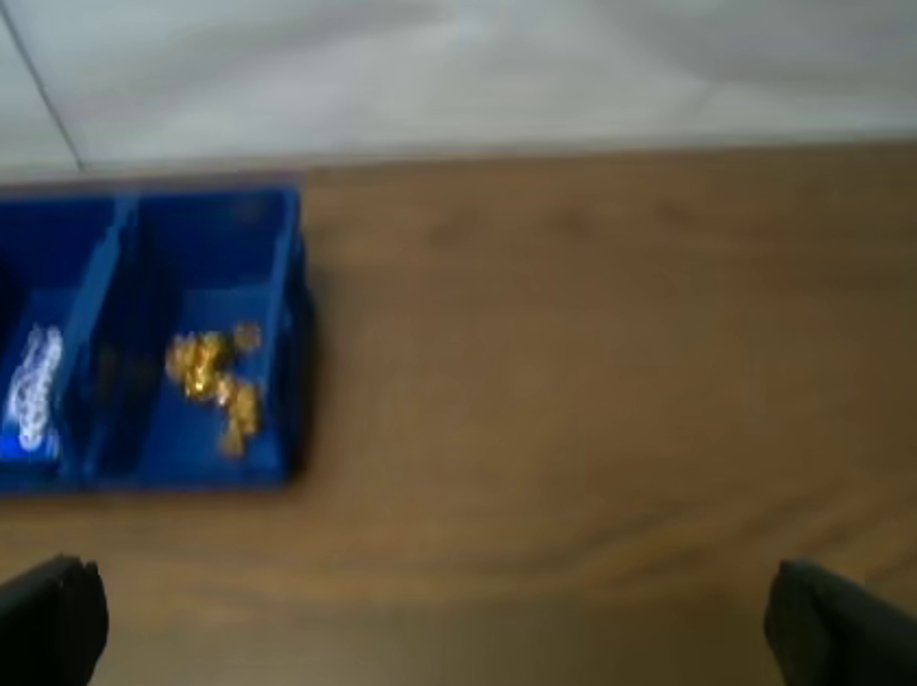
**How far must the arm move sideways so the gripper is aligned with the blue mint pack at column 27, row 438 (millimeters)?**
Left: 205 millimeters

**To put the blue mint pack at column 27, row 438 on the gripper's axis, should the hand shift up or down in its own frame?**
Down

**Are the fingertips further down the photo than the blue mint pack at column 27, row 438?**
Yes

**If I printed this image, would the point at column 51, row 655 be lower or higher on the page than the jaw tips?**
Lower

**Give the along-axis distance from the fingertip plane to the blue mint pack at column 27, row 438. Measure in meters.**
0.204 meters

